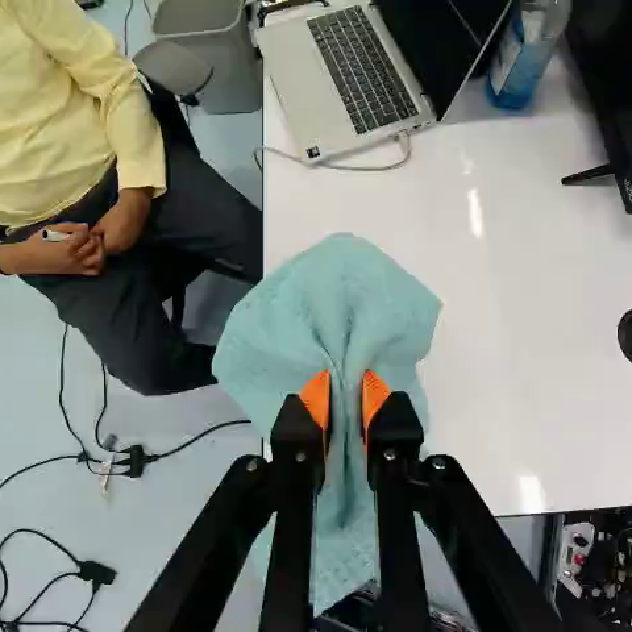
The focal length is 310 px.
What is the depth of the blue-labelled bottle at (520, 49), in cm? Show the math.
True span ≈ 7.3 cm
Endpoints: (501, 41), (549, 61)
Span in the image = √((549 − 501)² + (61 − 41)²) = 52 px
Depth = focal length × true span / span in the image = 310 × 7.3 / 52 = 43.5 cm
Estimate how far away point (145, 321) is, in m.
0.676
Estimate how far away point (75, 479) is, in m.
1.145
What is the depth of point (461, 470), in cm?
12.0
